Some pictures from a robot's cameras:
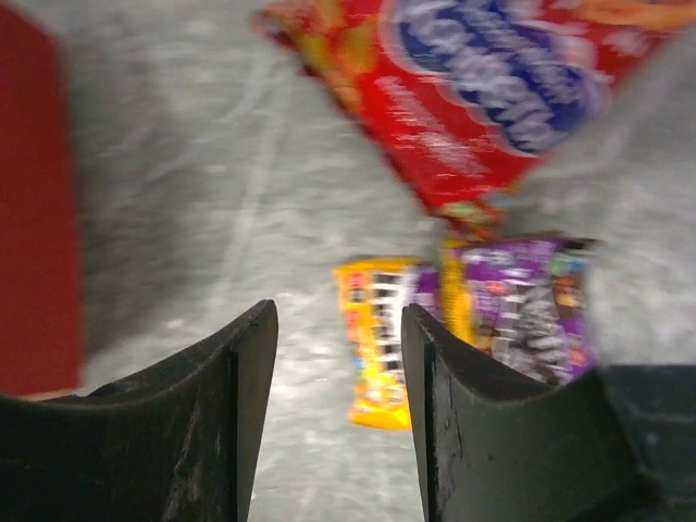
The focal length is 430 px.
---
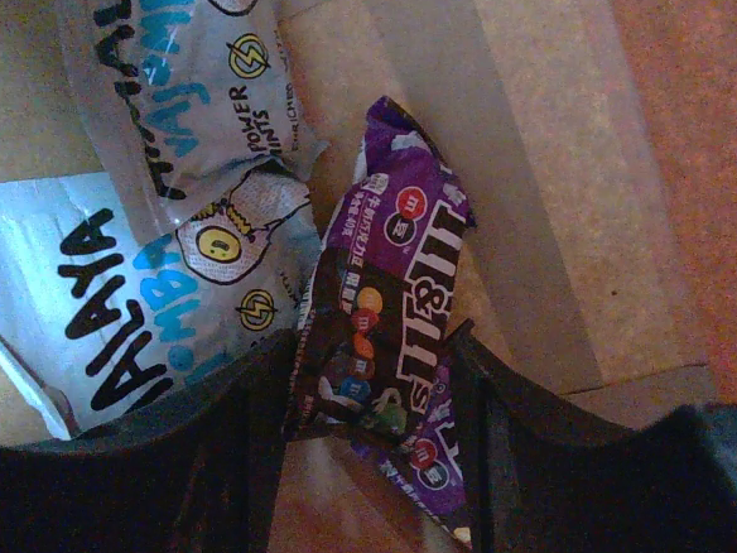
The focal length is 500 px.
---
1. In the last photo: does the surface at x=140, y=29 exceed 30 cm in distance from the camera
No
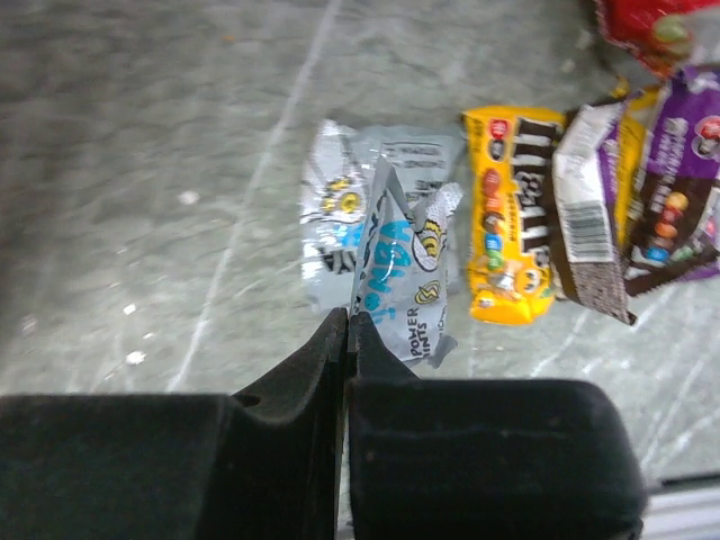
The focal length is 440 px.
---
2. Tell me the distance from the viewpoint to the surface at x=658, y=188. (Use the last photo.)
About 22.3 cm from the camera.
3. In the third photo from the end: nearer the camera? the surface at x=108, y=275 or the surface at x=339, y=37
The surface at x=339, y=37 is the nearer one.
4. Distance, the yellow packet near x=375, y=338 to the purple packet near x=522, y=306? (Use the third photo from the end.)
Somewhere around 9.9 cm.
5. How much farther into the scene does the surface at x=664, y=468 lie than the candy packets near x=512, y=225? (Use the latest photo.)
Around 13.3 cm, I think.
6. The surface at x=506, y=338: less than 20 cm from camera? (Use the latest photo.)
No
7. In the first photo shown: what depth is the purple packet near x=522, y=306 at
Around 25.9 cm.
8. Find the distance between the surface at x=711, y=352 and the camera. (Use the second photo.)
Roughly 18.6 cm.
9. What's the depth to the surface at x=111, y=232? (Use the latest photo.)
Somewhere near 21.8 cm.
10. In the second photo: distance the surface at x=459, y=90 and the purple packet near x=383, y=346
Straight line: 9.6 cm.
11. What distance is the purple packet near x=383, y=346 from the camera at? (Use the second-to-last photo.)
Estimated at 13.8 cm.
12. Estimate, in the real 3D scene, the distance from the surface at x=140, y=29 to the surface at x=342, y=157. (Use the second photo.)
Best guess: 8.0 cm.
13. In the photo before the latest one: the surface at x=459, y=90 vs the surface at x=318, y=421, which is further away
The surface at x=459, y=90 is more distant.
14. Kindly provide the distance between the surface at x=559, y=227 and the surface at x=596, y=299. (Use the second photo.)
~3.4 cm
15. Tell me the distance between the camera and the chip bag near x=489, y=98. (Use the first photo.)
Maybe 21.0 cm.
